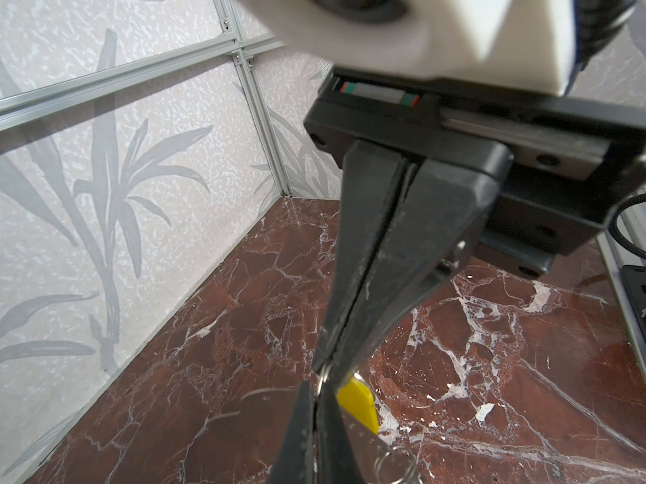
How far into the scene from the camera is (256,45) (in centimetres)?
63.9

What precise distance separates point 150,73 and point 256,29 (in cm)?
28.4

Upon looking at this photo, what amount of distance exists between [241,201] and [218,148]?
0.471ft

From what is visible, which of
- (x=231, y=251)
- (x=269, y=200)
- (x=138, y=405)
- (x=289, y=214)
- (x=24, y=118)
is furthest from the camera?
(x=269, y=200)

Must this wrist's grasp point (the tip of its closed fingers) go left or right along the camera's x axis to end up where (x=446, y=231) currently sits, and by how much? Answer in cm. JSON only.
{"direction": "right", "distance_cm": 3.8}

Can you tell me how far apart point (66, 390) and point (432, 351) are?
1.941ft

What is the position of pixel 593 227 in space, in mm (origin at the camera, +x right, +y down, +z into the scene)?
(77, -4, 80)

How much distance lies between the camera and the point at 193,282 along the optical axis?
639 mm

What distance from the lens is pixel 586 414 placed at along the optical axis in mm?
302

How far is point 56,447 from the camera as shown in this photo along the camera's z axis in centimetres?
40.3

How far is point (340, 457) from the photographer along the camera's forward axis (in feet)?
0.203

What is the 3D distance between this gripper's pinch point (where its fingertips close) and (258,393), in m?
0.353

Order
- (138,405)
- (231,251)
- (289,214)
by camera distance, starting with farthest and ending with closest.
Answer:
1. (289,214)
2. (231,251)
3. (138,405)

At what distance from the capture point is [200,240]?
648mm

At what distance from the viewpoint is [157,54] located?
522mm

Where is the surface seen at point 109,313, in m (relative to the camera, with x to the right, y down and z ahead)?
(-0.394, 0.123, 0.491)

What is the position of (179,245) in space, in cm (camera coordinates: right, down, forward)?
(-32.3, 0.7, 60.2)

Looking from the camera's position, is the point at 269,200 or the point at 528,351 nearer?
the point at 528,351

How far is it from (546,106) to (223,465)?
43.9 cm

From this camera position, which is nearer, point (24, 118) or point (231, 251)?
point (24, 118)

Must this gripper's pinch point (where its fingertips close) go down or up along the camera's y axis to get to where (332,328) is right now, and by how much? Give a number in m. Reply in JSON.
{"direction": "up", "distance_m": 0.022}

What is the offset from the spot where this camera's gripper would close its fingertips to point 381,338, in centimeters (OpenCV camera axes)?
(2.6, -1.5, 1.4)

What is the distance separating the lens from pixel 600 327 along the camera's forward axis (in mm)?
362

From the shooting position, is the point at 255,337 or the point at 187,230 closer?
the point at 255,337

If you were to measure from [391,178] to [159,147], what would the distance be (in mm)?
603

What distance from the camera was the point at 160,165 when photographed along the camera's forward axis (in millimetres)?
550

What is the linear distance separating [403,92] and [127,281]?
1.956 ft
